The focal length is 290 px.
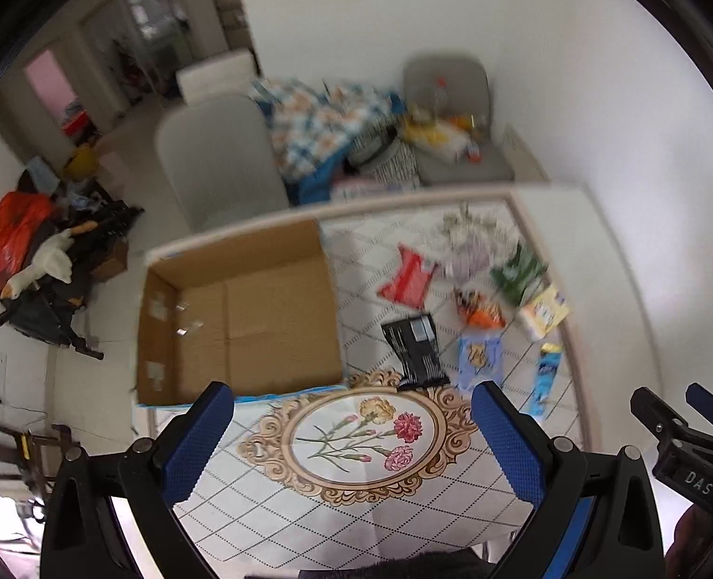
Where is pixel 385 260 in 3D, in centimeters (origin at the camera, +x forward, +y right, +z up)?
(51.1, 5.1, 5.2)

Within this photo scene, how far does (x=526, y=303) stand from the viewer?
46.0 cm

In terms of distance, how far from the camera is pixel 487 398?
9.9 centimetres

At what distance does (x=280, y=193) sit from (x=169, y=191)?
4.540 feet

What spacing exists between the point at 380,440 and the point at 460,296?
0.847 ft

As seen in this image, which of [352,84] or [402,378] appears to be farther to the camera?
[352,84]

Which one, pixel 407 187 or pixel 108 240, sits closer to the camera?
pixel 407 187

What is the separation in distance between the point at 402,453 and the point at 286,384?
0.676 feet

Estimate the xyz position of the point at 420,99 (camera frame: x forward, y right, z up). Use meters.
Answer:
(0.976, 0.264, 0.782)

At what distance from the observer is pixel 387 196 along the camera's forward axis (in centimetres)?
57.0

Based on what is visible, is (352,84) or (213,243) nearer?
(213,243)

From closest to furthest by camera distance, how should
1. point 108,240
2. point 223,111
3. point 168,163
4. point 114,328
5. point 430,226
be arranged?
1. point 430,226
2. point 223,111
3. point 168,163
4. point 114,328
5. point 108,240

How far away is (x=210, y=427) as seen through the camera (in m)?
0.087

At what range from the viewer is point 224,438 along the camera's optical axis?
1.296 feet

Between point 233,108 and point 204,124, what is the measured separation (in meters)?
0.106

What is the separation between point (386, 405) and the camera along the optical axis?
1.344 ft

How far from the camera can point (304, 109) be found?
3.055 feet

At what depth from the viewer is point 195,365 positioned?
44.1 centimetres

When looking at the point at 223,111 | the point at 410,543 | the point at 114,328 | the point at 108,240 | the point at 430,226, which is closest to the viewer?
the point at 410,543

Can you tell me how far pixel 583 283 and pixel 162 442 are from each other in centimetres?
67.5

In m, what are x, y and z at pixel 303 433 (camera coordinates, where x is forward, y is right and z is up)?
(0.397, -0.081, -0.221)

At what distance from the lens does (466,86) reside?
91.6 centimetres

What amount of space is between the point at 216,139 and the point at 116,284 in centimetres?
136.7
